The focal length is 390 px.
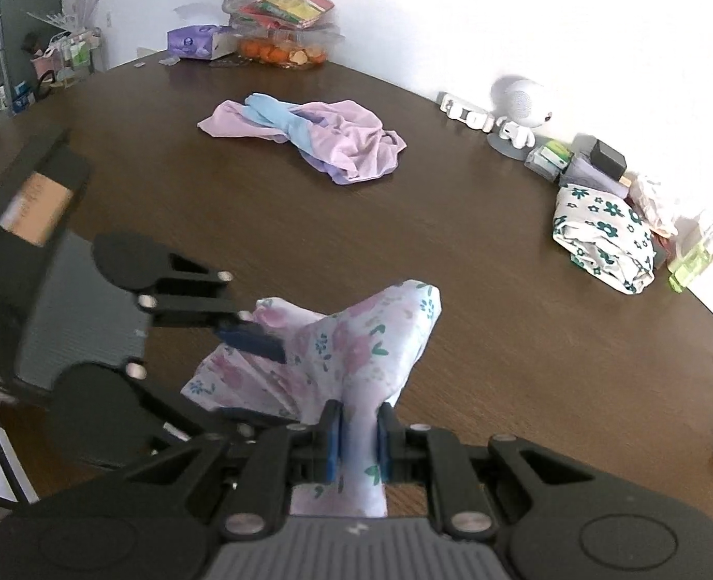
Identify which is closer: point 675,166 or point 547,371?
point 547,371

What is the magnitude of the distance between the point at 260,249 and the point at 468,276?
209 millimetres

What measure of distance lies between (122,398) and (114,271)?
0.219 ft

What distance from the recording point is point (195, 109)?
21.54 inches

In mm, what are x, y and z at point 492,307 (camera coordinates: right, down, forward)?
(134, 16, 365)

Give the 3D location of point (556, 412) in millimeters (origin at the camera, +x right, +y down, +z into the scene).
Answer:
(178, 106, 299)

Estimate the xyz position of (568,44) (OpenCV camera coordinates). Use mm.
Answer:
(344, -414, 474)

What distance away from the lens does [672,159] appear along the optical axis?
0.454 m

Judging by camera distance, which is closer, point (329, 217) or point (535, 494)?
point (535, 494)

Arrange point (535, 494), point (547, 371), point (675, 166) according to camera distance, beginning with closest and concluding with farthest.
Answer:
1. point (535, 494)
2. point (547, 371)
3. point (675, 166)

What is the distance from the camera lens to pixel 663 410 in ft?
1.029

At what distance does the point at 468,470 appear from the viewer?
0.237ft

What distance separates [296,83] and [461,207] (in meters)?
0.426

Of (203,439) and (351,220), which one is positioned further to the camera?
(351,220)

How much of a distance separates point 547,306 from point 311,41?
2.243 ft

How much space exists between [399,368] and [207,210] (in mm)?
328

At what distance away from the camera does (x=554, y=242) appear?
45.7 centimetres

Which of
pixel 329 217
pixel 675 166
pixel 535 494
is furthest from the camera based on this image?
pixel 675 166

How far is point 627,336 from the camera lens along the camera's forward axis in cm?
37.4

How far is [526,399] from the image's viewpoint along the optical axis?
11.96 inches

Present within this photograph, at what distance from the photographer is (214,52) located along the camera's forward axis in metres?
0.698

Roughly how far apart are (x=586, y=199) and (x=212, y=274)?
1.578 ft

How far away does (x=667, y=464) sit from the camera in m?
0.272
